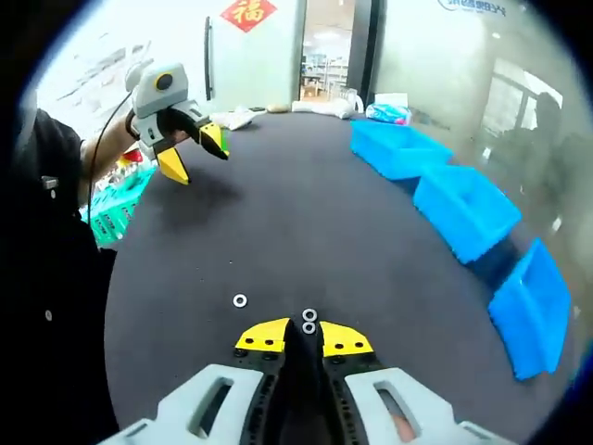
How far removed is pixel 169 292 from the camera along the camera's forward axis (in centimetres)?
12.3

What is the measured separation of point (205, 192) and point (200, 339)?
0.561ft

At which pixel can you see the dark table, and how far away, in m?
(278, 241), 0.168 m

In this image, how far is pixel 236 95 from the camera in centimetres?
127.9

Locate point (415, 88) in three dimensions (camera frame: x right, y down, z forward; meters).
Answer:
(0.350, -0.444, 0.430)

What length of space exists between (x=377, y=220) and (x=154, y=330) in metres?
0.228

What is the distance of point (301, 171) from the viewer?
0.836ft

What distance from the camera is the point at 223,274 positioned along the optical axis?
14.1 cm

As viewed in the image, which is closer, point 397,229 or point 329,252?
point 329,252

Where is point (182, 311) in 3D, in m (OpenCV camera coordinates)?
(-0.090, 0.062, 0.114)

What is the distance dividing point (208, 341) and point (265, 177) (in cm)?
19.6

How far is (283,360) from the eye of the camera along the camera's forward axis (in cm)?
6.5

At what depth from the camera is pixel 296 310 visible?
12.6 cm

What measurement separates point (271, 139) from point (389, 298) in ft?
1.071

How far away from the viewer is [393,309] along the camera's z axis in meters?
0.127

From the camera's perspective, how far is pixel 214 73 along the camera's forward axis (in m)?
1.085

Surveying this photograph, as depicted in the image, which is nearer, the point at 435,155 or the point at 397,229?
the point at 397,229

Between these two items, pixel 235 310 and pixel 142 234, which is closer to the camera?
pixel 235 310
